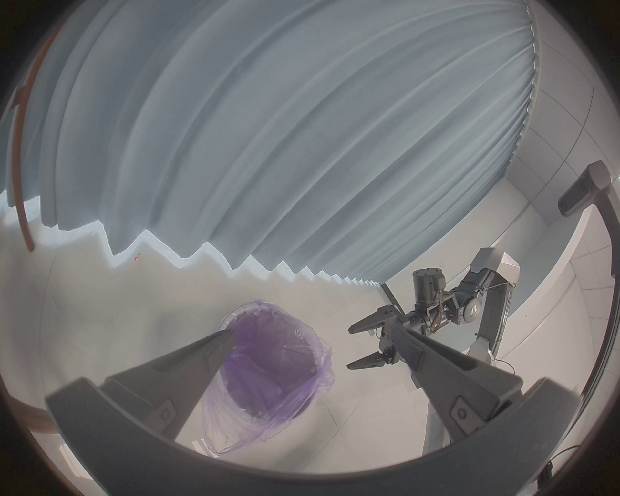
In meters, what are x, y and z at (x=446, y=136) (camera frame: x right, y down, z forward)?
(0.595, -0.491, 0.514)

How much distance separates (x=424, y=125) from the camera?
0.419 m

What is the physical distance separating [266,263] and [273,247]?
3.49 inches

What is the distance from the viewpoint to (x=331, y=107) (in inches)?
14.21

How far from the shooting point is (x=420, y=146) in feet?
1.826

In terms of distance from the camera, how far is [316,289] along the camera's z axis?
0.995m

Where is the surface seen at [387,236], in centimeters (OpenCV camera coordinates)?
(52.3, -8.5, 107.3)

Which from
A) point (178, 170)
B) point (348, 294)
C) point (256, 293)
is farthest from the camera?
point (348, 294)

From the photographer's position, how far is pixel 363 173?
52.1 cm

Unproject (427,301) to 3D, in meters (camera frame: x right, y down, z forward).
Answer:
(0.208, 0.094, 0.250)

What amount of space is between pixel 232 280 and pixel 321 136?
0.561 metres

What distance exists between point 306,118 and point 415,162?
0.501 metres

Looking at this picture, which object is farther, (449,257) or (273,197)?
(449,257)

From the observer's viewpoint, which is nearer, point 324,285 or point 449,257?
point 324,285

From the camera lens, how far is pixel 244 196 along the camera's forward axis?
0.491m

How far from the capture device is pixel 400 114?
16.45 inches

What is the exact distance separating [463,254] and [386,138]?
2.446 m

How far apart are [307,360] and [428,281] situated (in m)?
0.297

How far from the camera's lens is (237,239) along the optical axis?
55.0 centimetres

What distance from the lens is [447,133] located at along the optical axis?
1.663 feet

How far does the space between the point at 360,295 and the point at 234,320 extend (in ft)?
4.652

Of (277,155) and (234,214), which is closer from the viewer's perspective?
(277,155)

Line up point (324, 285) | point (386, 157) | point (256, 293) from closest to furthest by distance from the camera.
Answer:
point (386, 157)
point (256, 293)
point (324, 285)
